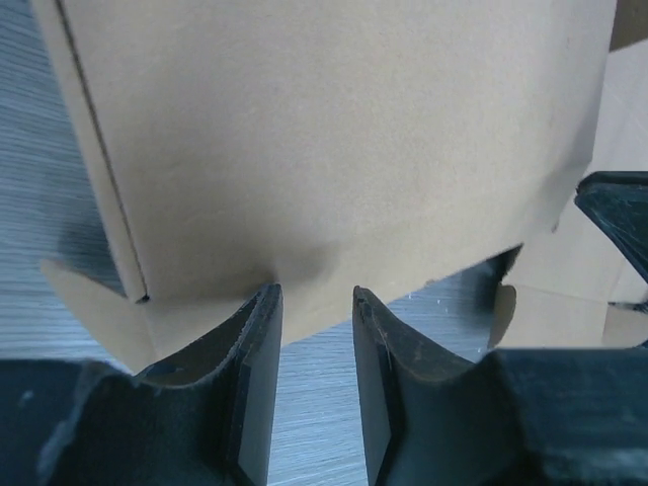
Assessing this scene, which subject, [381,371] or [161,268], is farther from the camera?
[161,268]

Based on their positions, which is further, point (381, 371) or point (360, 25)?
point (360, 25)

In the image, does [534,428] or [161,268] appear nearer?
[534,428]

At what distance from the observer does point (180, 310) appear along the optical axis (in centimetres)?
12.7

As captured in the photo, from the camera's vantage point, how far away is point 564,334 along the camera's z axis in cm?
40.2

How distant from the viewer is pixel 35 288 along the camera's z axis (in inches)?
6.21

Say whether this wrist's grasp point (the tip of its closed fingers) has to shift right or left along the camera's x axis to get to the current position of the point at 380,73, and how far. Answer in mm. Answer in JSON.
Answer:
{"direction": "right", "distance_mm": 23}

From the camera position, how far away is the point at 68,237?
159mm

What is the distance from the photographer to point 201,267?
0.126 meters

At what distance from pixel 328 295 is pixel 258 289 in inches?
1.37

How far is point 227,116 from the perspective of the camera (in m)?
0.114

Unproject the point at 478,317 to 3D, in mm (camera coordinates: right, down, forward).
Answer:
(131, 62, 338)

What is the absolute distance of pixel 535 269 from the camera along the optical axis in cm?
35.0

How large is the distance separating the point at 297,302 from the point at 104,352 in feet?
0.319

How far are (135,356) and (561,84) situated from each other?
235 millimetres

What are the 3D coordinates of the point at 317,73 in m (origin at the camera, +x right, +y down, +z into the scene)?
(-0.002, -0.054, 0.125)

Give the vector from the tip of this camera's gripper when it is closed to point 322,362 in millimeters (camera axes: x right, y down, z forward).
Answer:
(2, 58, 110)

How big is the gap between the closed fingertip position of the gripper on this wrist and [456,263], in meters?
0.088

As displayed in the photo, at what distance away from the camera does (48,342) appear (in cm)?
16.7

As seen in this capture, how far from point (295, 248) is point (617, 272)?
47.0 centimetres

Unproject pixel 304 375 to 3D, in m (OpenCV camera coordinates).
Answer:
(-0.013, 0.083, 0.253)

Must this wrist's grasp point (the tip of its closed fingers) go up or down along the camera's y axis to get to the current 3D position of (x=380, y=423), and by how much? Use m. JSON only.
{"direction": "down", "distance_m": 0.018}

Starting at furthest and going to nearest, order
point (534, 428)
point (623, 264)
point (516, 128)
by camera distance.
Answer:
point (623, 264) > point (516, 128) > point (534, 428)

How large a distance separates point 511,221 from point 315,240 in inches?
5.06

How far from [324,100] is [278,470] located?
0.246 m

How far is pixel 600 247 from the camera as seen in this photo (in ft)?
1.385

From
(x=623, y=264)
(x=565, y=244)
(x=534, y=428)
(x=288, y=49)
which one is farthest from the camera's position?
(x=623, y=264)
